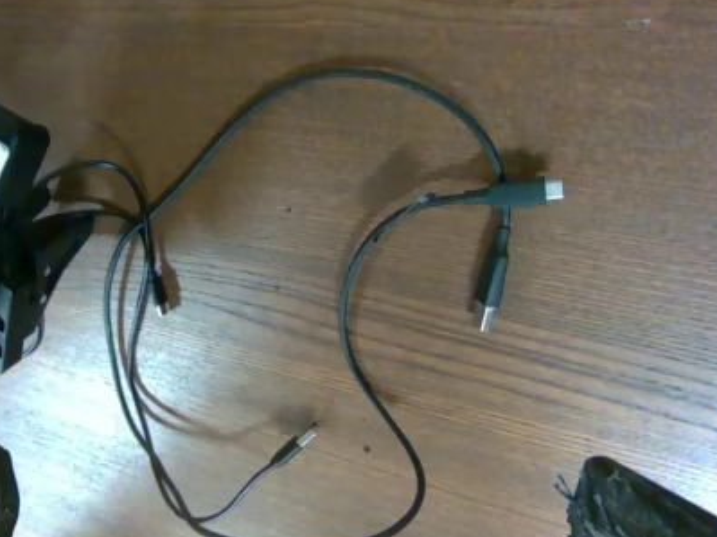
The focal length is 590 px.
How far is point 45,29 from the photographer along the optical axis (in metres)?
0.33

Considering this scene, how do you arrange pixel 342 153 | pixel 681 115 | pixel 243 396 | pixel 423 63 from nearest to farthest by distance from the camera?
pixel 681 115, pixel 423 63, pixel 342 153, pixel 243 396

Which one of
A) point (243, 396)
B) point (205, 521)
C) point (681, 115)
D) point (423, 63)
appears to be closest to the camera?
point (681, 115)

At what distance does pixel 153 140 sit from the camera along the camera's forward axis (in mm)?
325

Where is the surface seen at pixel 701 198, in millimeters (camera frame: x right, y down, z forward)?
(140, -29, 253)

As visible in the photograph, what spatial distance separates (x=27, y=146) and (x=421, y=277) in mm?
193

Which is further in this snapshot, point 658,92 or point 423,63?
point 423,63

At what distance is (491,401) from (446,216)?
0.319ft

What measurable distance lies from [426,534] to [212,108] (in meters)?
0.27

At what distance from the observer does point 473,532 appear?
0.33 meters

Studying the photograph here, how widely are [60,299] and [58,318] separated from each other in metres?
0.01

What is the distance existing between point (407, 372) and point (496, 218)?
94mm

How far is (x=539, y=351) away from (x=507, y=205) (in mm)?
73

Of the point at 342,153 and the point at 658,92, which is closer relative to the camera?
the point at 658,92

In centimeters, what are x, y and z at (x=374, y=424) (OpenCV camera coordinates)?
(0.8, 8.7, 32.8)

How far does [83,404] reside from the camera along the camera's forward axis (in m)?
0.40

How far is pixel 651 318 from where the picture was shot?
270 millimetres

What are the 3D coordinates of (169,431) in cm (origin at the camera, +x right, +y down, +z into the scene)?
(-12.6, 10.9, 37.8)

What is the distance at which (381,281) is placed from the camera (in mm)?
305

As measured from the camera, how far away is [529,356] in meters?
0.29

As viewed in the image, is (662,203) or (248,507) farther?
(248,507)

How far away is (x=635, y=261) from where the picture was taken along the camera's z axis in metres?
0.27

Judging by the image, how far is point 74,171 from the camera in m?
0.35
